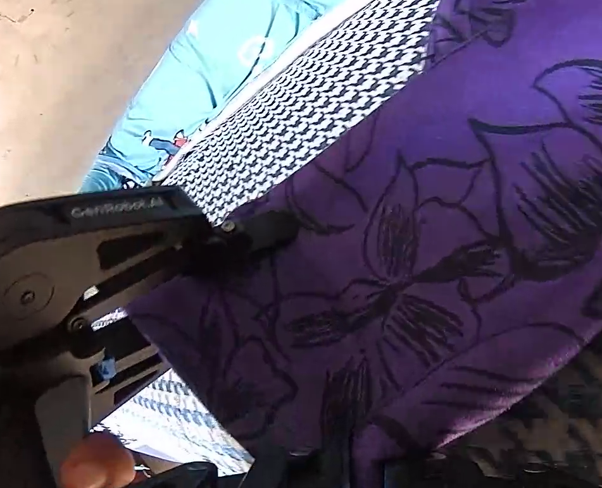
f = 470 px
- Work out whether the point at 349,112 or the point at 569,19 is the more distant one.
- the point at 349,112
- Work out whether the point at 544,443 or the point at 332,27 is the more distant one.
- the point at 332,27
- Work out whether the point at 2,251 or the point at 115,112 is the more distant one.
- the point at 115,112
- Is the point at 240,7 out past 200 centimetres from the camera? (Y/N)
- N
